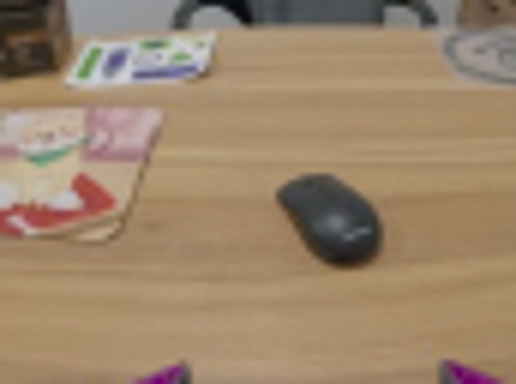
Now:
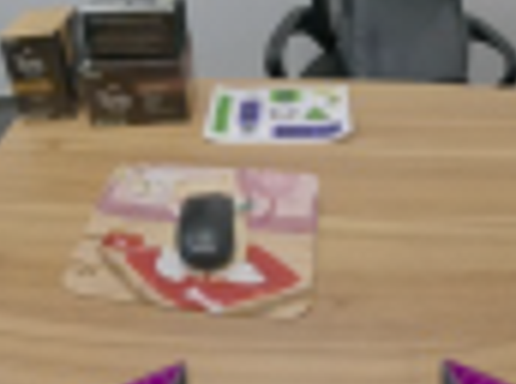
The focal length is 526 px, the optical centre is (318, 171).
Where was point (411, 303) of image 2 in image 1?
[230, 226]
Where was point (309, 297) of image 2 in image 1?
[120, 220]
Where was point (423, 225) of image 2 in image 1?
[262, 151]
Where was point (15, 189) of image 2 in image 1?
out of view
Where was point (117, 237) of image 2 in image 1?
out of view
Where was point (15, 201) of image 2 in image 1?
out of view
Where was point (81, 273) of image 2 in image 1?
out of view
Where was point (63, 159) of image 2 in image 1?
out of view
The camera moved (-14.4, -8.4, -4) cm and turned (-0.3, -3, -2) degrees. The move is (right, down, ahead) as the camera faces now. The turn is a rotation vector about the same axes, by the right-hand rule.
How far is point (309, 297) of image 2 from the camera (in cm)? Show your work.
In image 1: (120, 220)
Lens distortion: too large to triangulate
Depth ≈ 49.5 cm
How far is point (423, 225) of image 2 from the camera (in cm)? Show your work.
In image 1: (262, 151)
Lens distortion: small
Without the rotation = (262, 151) rotated by (0.3, 3, 2) degrees = (290, 147)
Shift in x = 290 - 423 = -133 px
Pixels from centre = 290 - 318 = -28 px
Depth = (focal length * move right - pixels from centre * move ahead) / shift = (526 * (-14.4) - (-28) * (-4)) / (-133) = (-7574.4 - 112) / (-133) = -7686.4 / (-133) = 57.8 cm
